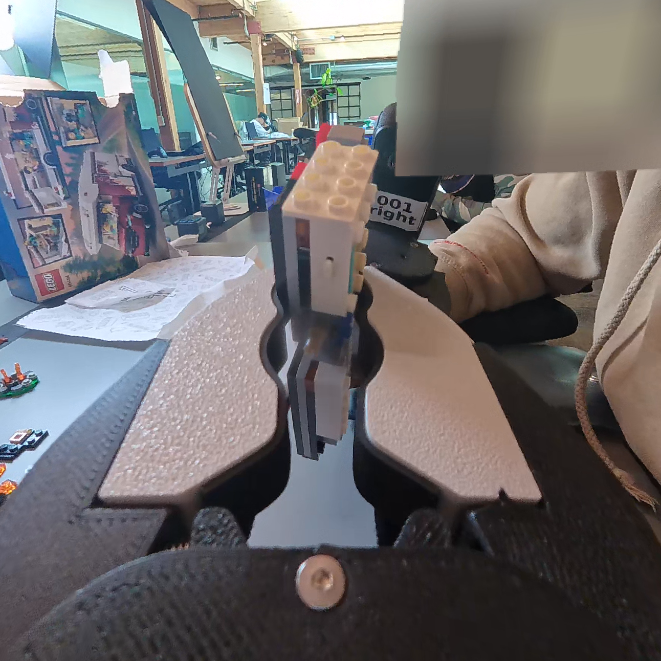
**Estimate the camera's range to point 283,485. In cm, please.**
8.1 centimeters

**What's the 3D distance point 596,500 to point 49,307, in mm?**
581 millimeters

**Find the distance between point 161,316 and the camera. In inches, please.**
19.0 inches

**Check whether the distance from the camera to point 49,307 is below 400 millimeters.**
no

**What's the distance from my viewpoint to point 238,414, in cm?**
7.8 centimeters

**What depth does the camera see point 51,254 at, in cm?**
54.3 centimeters

